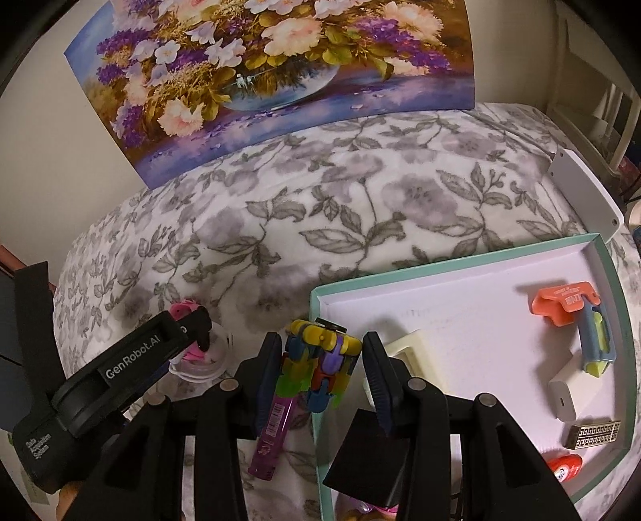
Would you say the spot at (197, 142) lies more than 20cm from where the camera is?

yes

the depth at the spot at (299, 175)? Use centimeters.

Approximately 26.9cm.

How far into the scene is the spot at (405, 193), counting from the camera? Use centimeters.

It's about 22.1cm away.

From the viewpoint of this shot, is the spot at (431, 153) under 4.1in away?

no

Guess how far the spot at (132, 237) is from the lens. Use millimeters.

Its depth is about 333mm.

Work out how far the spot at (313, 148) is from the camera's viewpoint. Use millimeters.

About 286mm.

